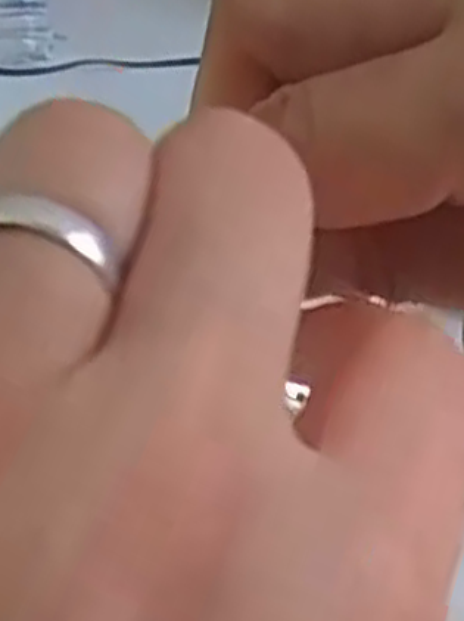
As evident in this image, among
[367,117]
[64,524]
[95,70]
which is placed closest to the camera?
[64,524]

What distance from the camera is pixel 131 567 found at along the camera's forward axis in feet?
0.27

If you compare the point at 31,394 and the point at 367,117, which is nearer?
the point at 31,394

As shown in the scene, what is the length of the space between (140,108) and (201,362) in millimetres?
831

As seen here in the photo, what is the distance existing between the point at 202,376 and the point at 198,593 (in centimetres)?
1.8

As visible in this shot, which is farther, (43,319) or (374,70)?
(374,70)

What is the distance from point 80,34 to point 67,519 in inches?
55.99

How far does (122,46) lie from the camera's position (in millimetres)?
1440

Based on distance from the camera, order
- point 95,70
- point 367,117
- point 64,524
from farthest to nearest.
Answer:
point 95,70, point 367,117, point 64,524

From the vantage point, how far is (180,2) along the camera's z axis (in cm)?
143.5

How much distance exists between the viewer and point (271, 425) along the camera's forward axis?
0.09 m

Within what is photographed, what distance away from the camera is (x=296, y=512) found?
89 mm

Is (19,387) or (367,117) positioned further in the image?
(367,117)

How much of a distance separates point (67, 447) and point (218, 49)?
8.5 centimetres

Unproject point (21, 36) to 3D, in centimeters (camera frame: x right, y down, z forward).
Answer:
(-17.7, -23.0, 88.8)

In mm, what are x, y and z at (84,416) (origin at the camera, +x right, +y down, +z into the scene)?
(-11, 8, 86)

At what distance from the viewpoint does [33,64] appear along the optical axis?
903 mm

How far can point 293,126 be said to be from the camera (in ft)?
0.47

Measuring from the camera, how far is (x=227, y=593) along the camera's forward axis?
0.08 metres

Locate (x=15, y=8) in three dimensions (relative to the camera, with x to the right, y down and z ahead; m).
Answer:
(-0.179, -0.250, 0.872)

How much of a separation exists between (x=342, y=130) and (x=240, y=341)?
0.166 ft

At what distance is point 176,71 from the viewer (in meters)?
0.88
